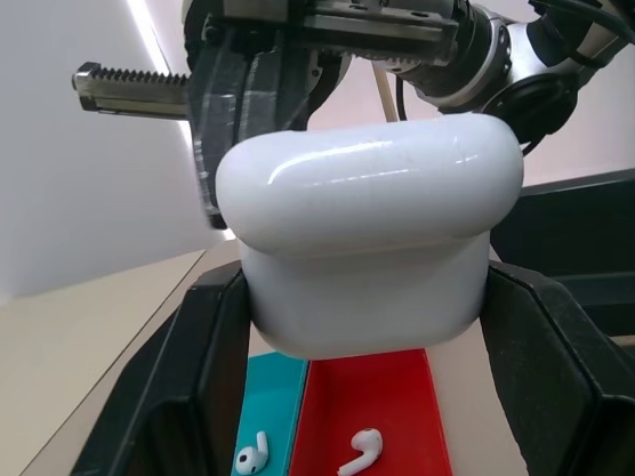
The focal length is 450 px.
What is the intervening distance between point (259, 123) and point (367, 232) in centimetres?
4.9

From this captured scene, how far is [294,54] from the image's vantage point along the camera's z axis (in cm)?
12.6

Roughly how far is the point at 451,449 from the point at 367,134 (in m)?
0.210

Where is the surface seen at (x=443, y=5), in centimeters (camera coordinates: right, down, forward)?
(6.2, -11.4, 22.1)

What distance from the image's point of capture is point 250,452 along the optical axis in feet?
0.850

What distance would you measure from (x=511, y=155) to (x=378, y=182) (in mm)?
22

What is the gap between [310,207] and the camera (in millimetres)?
70

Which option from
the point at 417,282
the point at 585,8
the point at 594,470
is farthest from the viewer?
the point at 585,8

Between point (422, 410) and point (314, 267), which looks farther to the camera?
point (422, 410)

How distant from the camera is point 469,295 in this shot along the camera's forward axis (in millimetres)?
89

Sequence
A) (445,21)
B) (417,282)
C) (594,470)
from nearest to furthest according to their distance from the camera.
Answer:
(594,470), (417,282), (445,21)

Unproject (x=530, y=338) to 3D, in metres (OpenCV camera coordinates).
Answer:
(0.035, 0.016, 0.072)

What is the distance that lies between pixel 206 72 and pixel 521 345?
0.096 meters

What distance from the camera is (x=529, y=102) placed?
286 millimetres

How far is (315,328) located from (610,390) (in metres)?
0.051

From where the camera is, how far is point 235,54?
121 millimetres

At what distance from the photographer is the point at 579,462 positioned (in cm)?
6.2

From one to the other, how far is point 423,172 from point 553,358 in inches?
1.33

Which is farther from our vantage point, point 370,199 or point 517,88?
point 517,88

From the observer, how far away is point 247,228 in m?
0.071

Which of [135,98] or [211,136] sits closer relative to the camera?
[211,136]

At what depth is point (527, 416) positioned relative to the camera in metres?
0.074

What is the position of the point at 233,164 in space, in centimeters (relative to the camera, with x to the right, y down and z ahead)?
(-1.3, -1.1, 7.0)
